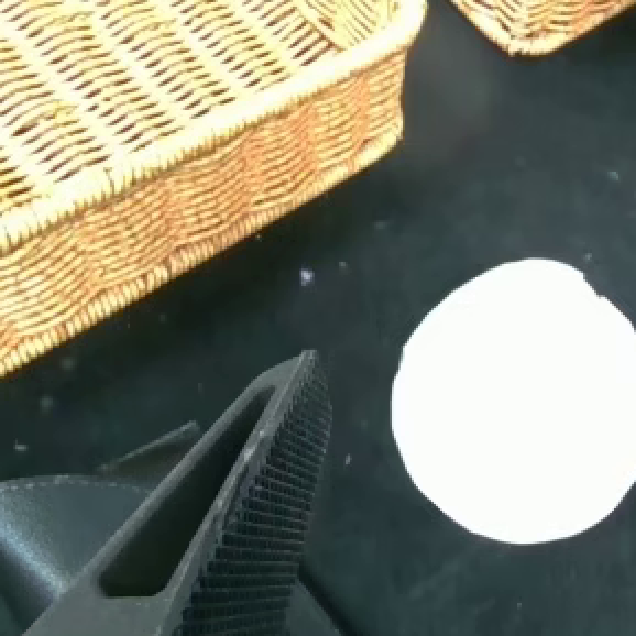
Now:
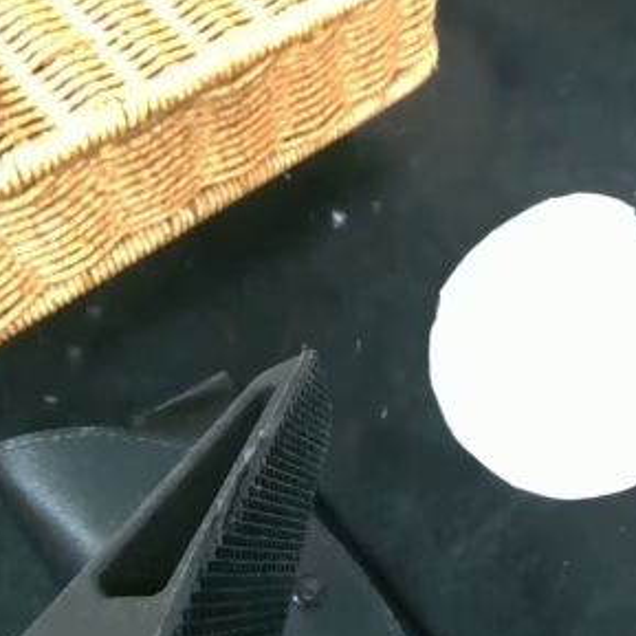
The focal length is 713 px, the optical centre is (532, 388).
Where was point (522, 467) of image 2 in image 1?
[479, 512]
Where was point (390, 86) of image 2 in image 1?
[358, 155]
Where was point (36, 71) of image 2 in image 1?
[18, 134]
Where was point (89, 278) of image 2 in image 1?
[63, 330]
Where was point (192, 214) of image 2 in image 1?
[166, 271]
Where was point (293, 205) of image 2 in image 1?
[261, 264]
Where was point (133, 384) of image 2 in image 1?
[103, 432]
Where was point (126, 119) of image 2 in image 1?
[112, 187]
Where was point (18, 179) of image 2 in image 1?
[7, 241]
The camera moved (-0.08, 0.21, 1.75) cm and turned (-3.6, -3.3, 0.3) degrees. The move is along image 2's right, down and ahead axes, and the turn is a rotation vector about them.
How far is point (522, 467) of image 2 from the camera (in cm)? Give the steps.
Match in image 1: (479, 512)
Lens distortion: small
Corrected for the turn = (479, 512) rotated by (3.6, 3.3, -0.3) degrees = (521, 466)
Disparity in x = 521 - 522 = -1 px, too small to triangulate
Estimated depth ≈ 25.1 cm
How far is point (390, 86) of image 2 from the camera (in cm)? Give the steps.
Match in image 1: (358, 155)
Lens distortion: small
Corrected for the turn = (358, 155) rotated by (3.6, 3.3, -0.3) degrees = (396, 108)
Disparity in y = 108 - 86 = 22 px
Pixels from centre = 108 - 388 = -280 px
Depth = (focal length × move down - pixels from centre × move ahead) / disparity = (713 × 0.21 - (-280) × 1.75) / 22 = (149.73 - (-490)) / 22 = 639.73 / 22 = 29.1 cm
